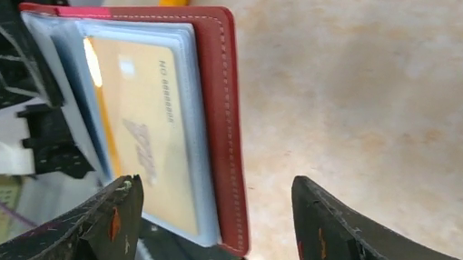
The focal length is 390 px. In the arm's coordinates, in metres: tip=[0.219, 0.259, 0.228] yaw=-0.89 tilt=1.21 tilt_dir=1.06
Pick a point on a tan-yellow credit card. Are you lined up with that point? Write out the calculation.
Tan-yellow credit card: pixel (137, 90)
Where the gripper would land if lowered vertically: (225, 184)
Error right in the image ≈ -0.025 m
Error up in the image ≈ 0.037 m
Image right, in the arm's axes = (cos(yaw), sin(yaw)) = (cos(-0.89), sin(-0.89)) = (0.629, -0.777)
Image up, in the arm's axes = (-sin(yaw), cos(yaw)) = (0.777, 0.629)
Move = error right × image right + error up × image up = -0.025 × (0.629, -0.777) + 0.037 × (0.777, 0.629) = (0.013, 0.043) m
Goal = tip + move = (0.219, 0.259) + (0.013, 0.043) = (0.232, 0.302) m
Length of the move = √(0.013² + 0.043²) = 0.045 m
Lined up (within 0.02 m)? 0.045 ≥ 0.02, so no
